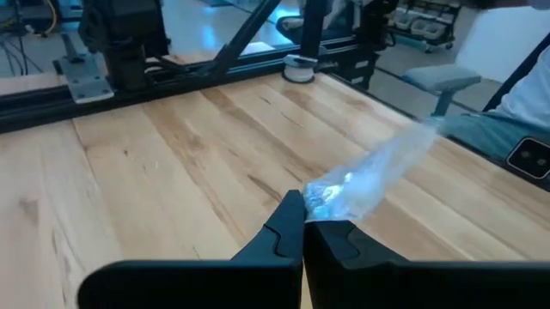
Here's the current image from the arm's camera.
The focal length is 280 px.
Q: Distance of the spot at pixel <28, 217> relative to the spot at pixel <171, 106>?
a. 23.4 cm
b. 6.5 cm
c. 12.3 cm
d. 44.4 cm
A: a. 23.4 cm
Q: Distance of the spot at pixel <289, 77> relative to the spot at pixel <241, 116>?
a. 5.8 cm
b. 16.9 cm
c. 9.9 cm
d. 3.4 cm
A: b. 16.9 cm
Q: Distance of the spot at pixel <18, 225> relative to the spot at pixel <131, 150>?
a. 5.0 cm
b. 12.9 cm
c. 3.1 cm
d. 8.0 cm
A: b. 12.9 cm
